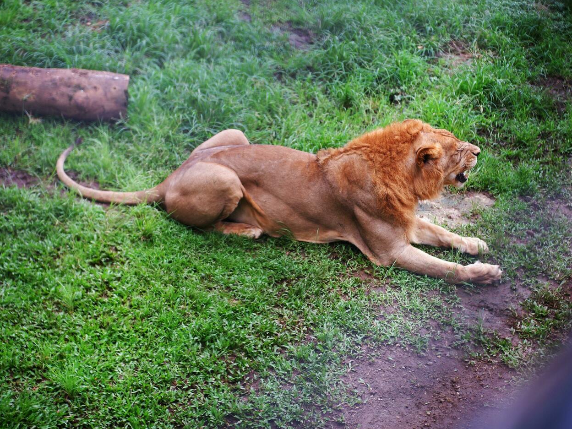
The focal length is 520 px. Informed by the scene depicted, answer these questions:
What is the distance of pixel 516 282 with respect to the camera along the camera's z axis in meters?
4.12

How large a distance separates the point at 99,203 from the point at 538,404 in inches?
189

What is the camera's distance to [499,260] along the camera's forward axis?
4.29 m

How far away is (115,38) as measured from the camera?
7023mm

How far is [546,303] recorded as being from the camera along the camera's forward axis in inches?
154

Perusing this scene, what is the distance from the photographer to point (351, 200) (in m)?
4.50

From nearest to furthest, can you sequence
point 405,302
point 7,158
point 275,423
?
point 275,423
point 405,302
point 7,158

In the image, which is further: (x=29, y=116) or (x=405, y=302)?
(x=29, y=116)

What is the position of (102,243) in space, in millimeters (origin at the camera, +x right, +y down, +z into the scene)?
(-1689, 266, 4813)

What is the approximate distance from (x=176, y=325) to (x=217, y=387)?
2.21ft

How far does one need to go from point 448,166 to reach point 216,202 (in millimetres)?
2054

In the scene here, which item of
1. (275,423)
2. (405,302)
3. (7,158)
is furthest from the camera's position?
(7,158)

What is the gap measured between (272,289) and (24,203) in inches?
108

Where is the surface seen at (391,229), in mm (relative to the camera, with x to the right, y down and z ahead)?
(891, 128, 4420)

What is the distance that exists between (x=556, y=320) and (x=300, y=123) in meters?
3.31

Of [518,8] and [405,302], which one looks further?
[518,8]

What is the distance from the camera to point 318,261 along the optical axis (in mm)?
4603

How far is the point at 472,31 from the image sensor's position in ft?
21.4

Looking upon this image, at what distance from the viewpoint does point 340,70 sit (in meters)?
6.43

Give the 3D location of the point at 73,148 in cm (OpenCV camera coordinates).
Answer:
(-243, -76, 597)

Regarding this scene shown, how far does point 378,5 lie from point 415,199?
12.1 feet

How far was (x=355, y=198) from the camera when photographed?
177 inches

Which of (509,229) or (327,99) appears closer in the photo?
(509,229)
